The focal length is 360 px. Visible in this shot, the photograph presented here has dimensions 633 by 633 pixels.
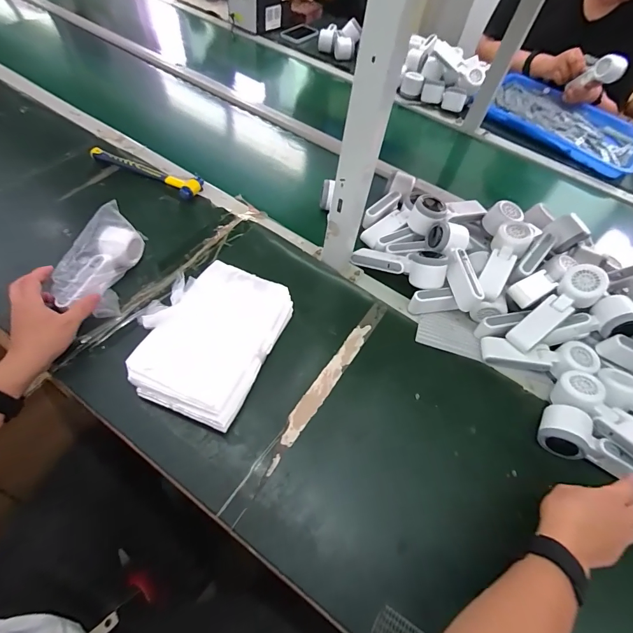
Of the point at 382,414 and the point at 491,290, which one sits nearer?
the point at 382,414

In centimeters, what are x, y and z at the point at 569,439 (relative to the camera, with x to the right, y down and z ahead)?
(33.2, 16.2, 47.3)

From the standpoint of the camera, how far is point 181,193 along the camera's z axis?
2.333 feet

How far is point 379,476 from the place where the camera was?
0.479 meters

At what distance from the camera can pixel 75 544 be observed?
25.83 inches

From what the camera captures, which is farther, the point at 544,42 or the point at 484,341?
the point at 544,42

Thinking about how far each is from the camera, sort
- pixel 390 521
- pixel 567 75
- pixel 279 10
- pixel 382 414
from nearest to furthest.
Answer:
pixel 390 521, pixel 382 414, pixel 567 75, pixel 279 10

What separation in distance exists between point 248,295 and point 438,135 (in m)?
0.883

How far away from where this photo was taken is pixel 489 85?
0.945m

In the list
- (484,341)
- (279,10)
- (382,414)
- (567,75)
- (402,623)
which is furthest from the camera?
(279,10)

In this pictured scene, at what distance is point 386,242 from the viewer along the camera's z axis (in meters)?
0.668

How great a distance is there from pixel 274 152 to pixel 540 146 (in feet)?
6.170

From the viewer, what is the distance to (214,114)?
230.6cm

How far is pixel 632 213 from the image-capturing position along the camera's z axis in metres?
1.851

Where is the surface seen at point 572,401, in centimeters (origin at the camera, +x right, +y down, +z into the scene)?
(36.0, 12.0, 50.7)

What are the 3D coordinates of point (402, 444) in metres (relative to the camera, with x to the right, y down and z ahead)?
(0.120, 0.179, 0.505)

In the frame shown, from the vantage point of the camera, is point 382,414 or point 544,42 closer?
point 382,414

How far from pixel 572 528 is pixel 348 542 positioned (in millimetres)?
248

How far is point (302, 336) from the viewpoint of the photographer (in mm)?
569

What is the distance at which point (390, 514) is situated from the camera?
45.7 cm

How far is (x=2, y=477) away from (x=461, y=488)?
70.6cm

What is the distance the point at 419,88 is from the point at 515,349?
2.835 feet

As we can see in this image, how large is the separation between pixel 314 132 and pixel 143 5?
1.016 meters
